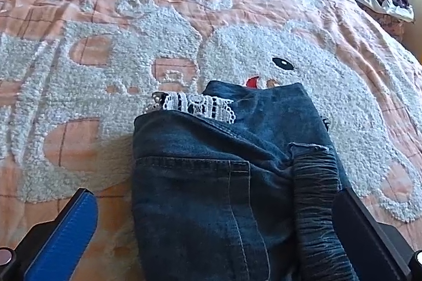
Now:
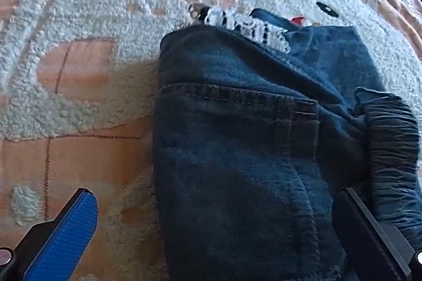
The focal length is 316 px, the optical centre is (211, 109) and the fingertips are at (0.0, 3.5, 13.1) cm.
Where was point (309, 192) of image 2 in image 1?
[240, 229]
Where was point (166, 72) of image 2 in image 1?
[137, 148]
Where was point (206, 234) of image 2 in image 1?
[169, 261]
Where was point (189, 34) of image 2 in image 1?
[151, 119]
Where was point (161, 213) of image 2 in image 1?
[140, 250]
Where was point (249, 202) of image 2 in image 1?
[196, 239]
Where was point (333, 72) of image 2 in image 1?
[277, 128]
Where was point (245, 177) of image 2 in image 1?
[194, 221]
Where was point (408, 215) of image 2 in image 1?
[327, 241]
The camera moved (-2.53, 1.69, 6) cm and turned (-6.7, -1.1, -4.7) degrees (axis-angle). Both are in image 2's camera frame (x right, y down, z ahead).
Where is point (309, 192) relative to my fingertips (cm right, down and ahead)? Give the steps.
Match in image 1: (240, 229)
Lens distortion: small
Corrected for the turn = (240, 229) rotated by (6.7, 1.1, 4.7) degrees = (237, 191)
Parallax in x = 237 - 309 = -72 px
Pixels from centre = 237 - 211 = 26 px
Depth = (focal length * move right - pixels from centre * move ahead) / parallax = (316 * (-2.53) - 26 * 6) / (-72) = (-799.48 - 156) / (-72) = -955.48 / (-72) = 13.3 cm
Right of the camera ≈ 4.4 cm
Down from the camera ≈ 3.7 cm
From the fingertips = (right, down, depth) - fingertips = (4.4, 3.7, 13.3) - (0.0, 3.5, 13.1) = (4.4, 0.2, 0.2) cm
Between the fingers? maybe
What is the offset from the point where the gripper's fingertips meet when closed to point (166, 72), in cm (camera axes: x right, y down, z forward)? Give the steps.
Match in image 1: (137, 148)
Lens distortion: small
Corrected for the turn = (137, 148) rotated by (6.7, 1.1, 4.7) degrees = (142, 105)
Parallax in y = 105 - 72 = 33 px
Pixels from centre = 105 - 109 = -4 px
Depth = (focal length * move down - pixels from centre * move ahead) / parallax = (316 * 1.69 - (-4) * 6) / 33 = (534.04 - (-24)) / 33 = 558.04 / 33 = 16.9 cm
Right of the camera = (x - centre x) * depth / focal length = (166 - 211) * 16.9 / 316 = -2.4 cm
Down from the camera = (y - centre y) * depth / focal length = (72 - 109) * 16.9 / 316 = -2.0 cm
From the fingertips = (right, down, depth) - fingertips = (-2.4, -2.0, 16.9) - (0.0, 3.5, 13.1) = (-2.4, -5.5, 3.8) cm
Between the fingers? no
